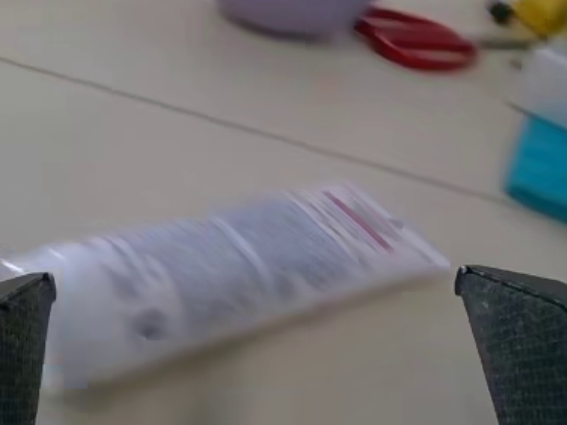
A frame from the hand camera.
<question>What's the z-distance of the surface at x=218, y=221 from the camera?
A. 3 in B. 5 in C. 2 in D. 9 in</question>
<answer>D</answer>
<question>Need the closer of the surface at x=161, y=229 and the surface at x=145, y=384 to the camera.
A. the surface at x=145, y=384 B. the surface at x=161, y=229</question>
<answer>A</answer>
<question>Please report how much more distance separates the camera from the surface at x=467, y=186 than from the surface at x=235, y=262.
A. 5 in B. 8 in</question>
<answer>A</answer>
<question>The surface at x=507, y=286 is how far from the camera?
A. 8 in B. 2 in C. 17 in D. 4 in</question>
<answer>D</answer>
